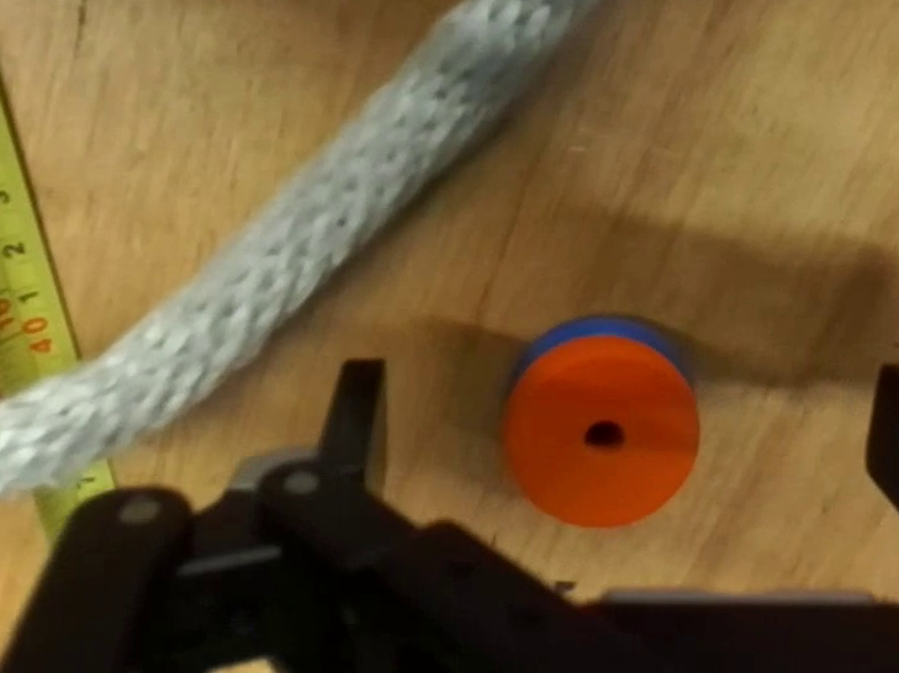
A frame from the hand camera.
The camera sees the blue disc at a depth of 17.9 cm.
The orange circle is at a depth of 17.6 cm.
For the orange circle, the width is 3.8 cm.
